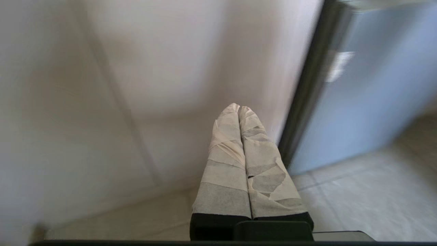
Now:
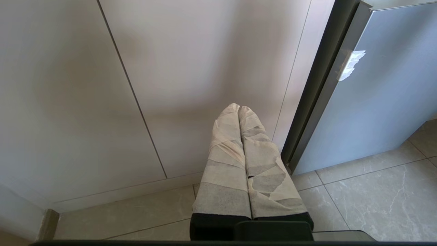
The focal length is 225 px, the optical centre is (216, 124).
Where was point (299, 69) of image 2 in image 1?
[290, 71]
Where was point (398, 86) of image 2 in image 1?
[385, 85]
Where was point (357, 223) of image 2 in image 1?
[351, 222]
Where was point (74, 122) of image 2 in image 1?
[62, 130]
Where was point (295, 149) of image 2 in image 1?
[288, 150]
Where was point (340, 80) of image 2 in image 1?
[330, 81]
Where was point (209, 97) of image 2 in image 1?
[200, 101]
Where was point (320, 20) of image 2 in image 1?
[308, 22]
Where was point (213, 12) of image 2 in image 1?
[202, 16]
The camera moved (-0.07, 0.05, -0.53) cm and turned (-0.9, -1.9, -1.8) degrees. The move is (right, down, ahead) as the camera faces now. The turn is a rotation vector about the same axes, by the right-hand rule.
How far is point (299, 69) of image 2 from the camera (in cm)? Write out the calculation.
Match in image 1: (290, 71)
Lens distortion: small
With the camera's turn undone = (290, 71) rotated by (0.9, 1.9, 1.8) degrees = (300, 69)
Parallax in x = 300 - 299 = 1 px, too small to triangulate
Estimated depth ~ 65.8 cm
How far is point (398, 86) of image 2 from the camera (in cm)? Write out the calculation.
Match in image 1: (385, 85)
Lens distortion: small
With the camera's turn undone = (385, 85) rotated by (0.9, 1.9, 1.8) degrees = (399, 86)
Parallax in x = 399 - 398 = 1 px, too small to triangulate
Estimated depth ~ 70.5 cm
